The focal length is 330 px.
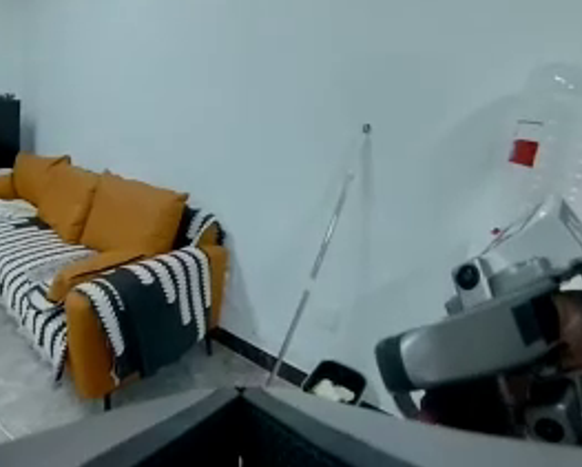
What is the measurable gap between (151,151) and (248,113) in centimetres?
58.3

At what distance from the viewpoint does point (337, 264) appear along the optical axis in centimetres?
120.8

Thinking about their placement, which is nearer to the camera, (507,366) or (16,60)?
(507,366)

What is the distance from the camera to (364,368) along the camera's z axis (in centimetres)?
125.1

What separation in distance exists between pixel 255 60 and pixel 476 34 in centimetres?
74.4

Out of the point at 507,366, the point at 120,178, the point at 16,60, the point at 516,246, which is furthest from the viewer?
the point at 16,60

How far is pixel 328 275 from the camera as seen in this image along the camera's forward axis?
4.040 ft

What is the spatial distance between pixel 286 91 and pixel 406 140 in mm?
444

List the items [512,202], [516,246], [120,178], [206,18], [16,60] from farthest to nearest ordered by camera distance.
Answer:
[16,60]
[120,178]
[206,18]
[512,202]
[516,246]

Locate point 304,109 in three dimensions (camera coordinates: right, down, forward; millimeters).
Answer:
(53, -429, 1132)

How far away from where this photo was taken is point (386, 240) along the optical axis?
111.0 centimetres

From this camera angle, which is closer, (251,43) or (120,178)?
(251,43)

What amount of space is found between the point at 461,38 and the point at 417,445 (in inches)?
43.74

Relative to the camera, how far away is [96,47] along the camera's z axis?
5.039 feet

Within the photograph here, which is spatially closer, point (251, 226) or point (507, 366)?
point (507, 366)

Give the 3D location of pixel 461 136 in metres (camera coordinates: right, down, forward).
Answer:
(0.504, -0.281, 0.939)

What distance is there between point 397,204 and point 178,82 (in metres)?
1.04

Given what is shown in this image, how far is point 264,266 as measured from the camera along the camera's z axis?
4.440 feet

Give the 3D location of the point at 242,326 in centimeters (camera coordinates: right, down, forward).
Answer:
(-21.4, 42.4, 148.2)

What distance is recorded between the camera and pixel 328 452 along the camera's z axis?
74 mm

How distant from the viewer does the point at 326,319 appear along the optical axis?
4.192 feet

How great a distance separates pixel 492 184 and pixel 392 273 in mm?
415

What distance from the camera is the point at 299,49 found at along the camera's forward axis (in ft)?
3.56
